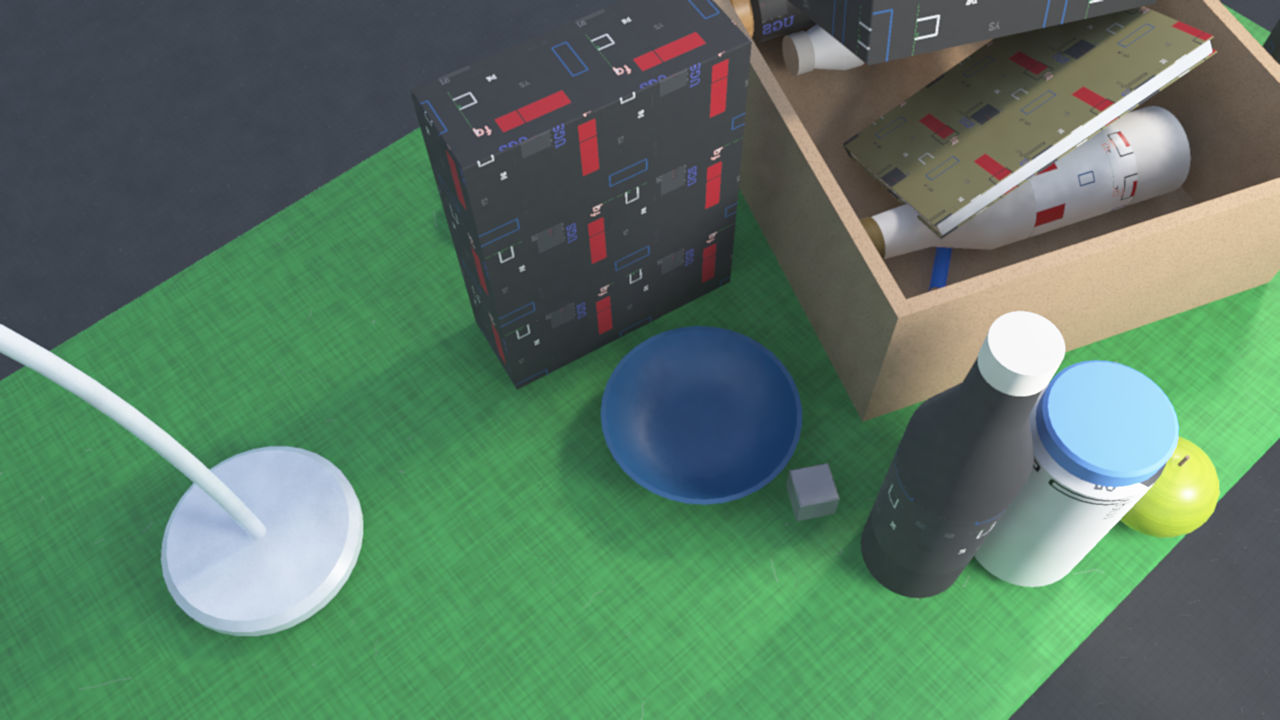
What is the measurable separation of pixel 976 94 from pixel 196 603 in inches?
22.92

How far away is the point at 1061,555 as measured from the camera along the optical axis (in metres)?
0.563

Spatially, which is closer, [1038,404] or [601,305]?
[1038,404]

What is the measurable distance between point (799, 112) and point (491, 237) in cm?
33.8

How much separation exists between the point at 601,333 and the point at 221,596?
273 millimetres

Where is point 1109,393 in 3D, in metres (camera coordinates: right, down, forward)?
(0.222, 0.016, 0.504)

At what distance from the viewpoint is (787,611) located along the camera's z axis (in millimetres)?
609

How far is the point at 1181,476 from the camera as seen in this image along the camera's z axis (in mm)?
587

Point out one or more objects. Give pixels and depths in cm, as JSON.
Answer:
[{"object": "box", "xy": [591, 175], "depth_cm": 55.6}, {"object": "jar", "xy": [1081, 470], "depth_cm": 49.0}]

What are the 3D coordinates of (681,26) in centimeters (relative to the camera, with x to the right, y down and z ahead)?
(2.1, -17.1, 54.7)

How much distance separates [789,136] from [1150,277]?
23.2 centimetres

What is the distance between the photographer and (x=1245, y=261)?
0.671m

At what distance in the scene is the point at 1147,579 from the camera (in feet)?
4.099

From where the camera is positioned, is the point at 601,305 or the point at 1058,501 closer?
the point at 1058,501

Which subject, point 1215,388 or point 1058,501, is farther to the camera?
point 1215,388

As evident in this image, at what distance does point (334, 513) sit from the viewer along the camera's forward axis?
0.626m

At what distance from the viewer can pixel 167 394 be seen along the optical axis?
0.690 meters

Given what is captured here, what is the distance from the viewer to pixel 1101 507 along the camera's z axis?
19.97 inches
